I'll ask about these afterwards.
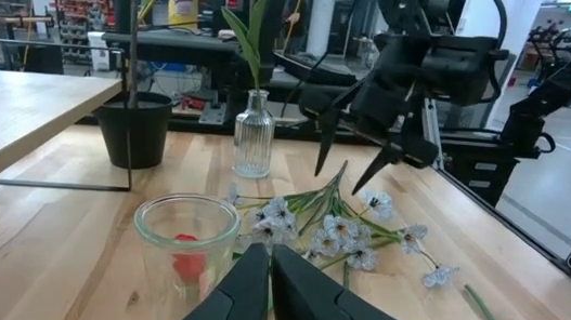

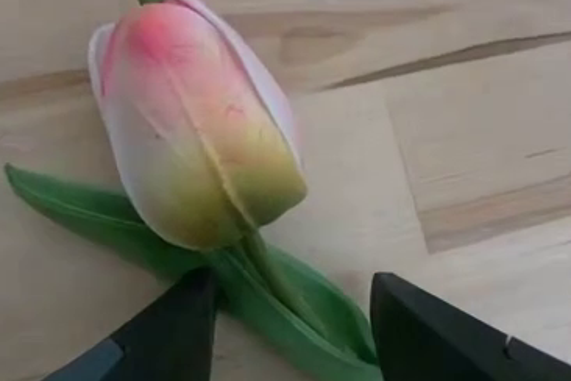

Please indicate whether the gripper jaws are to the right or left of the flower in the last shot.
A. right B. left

A

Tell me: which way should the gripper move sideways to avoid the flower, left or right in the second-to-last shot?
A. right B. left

B

